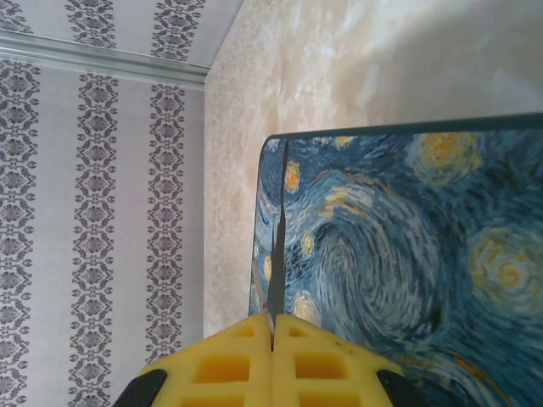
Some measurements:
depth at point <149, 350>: 66.8cm
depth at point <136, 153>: 68.5cm
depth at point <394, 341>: 8.3cm
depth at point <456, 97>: 15.0cm
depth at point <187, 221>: 71.5cm
